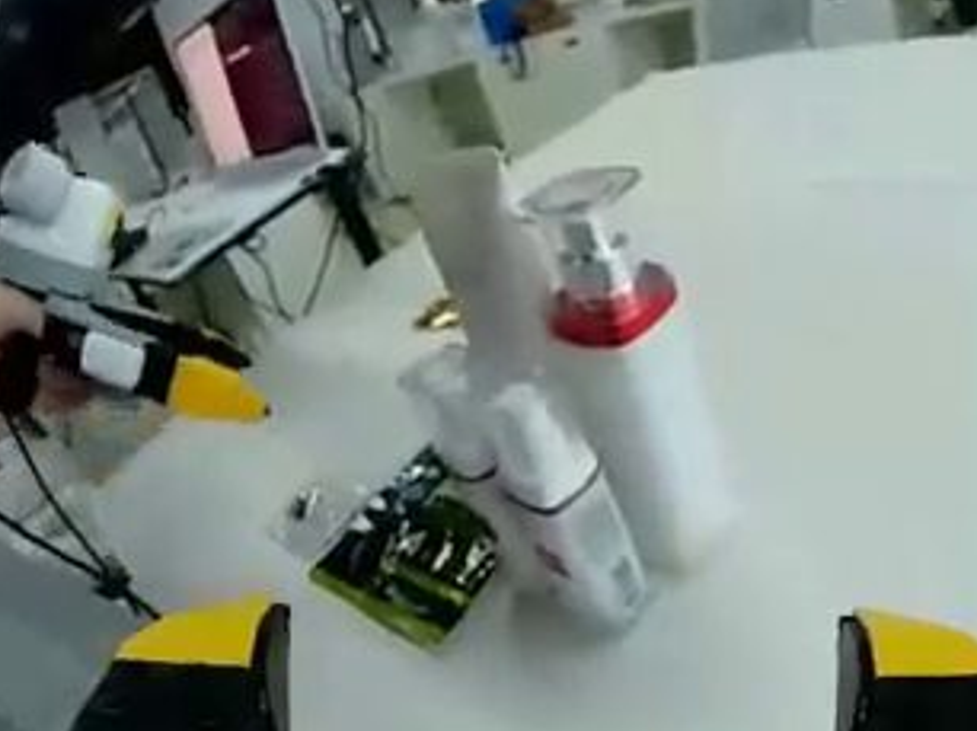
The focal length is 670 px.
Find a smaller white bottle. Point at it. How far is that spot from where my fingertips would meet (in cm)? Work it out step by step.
Where the fingertips would meet: pixel (588, 571), depth ≈ 12.8 cm
Smaller white bottle: pixel (547, 474), depth ≈ 21.2 cm
Ahead = object depth − fingertip depth = 21.2 − 12.8 = 8.4 cm
Right of the fingertips ≈ -0.6 cm
Down from the fingertips ≈ 0.2 cm
Total distance = √(ahead² + right² + down²) = √(8.4² + (-0.6)² + 0.2²) = 8.4 cm
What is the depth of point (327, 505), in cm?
39.3
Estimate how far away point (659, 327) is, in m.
0.221
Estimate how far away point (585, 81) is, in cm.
292.0
